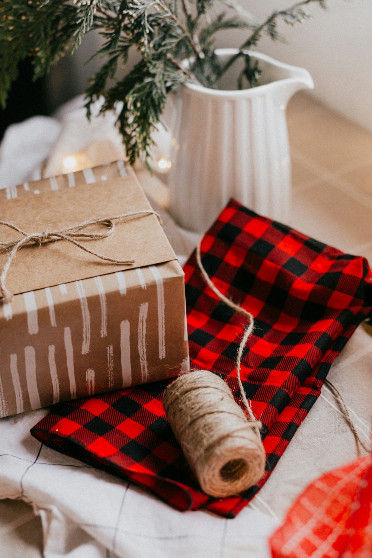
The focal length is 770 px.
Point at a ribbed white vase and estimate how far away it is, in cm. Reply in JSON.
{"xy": [233, 146], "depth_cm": 76.8}
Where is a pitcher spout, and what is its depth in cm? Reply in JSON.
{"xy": [295, 83], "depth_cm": 74.5}
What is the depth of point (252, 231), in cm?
74.8
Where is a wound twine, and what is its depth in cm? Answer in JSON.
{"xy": [216, 423], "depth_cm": 56.9}
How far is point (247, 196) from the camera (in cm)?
80.2
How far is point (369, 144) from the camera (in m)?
0.898
